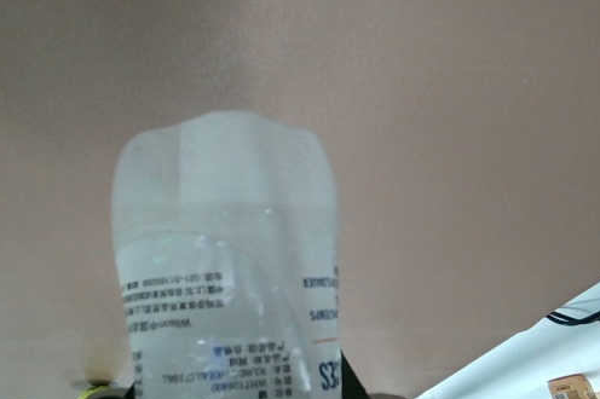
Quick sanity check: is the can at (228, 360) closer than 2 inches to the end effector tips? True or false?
false
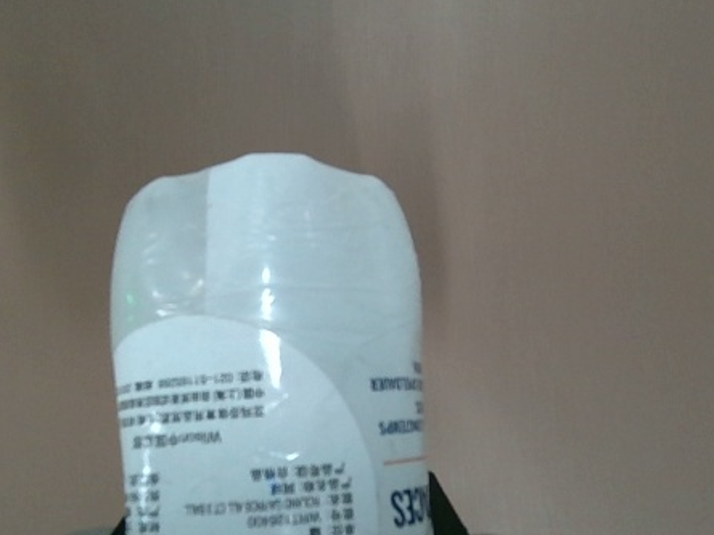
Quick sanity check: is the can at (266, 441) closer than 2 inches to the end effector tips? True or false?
false
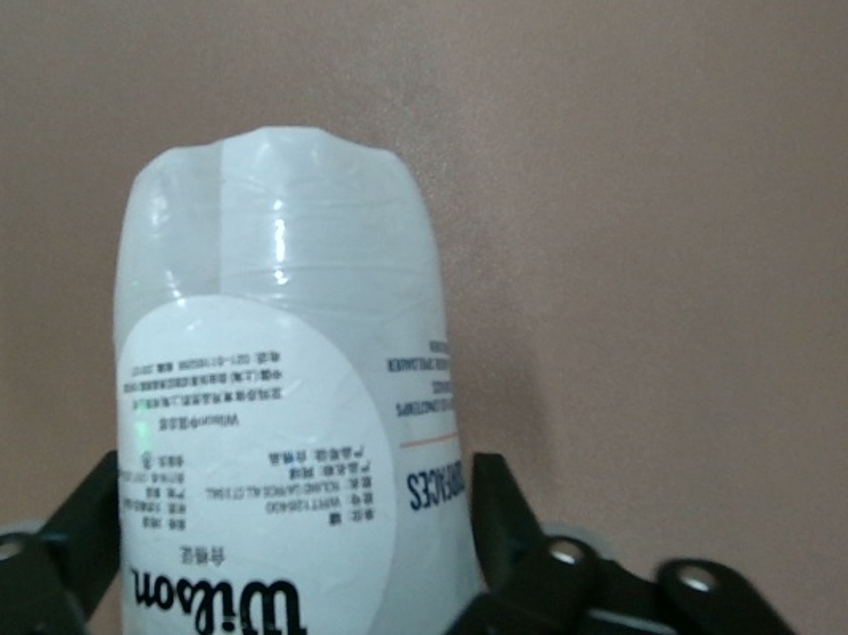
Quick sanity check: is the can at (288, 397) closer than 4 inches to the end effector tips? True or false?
true
